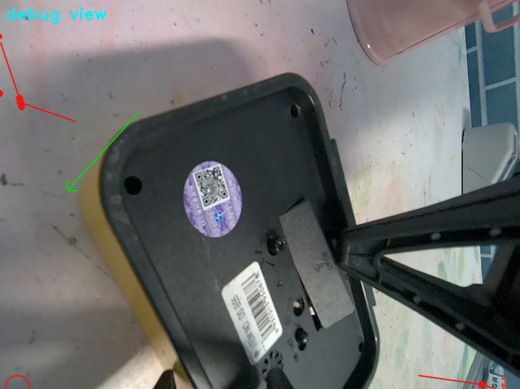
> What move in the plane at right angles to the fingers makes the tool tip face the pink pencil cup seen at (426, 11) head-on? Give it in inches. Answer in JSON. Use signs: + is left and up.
{"left_in": -5.3, "up_in": 4.9}
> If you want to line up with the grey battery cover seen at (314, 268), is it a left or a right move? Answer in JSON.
{"answer": "right"}
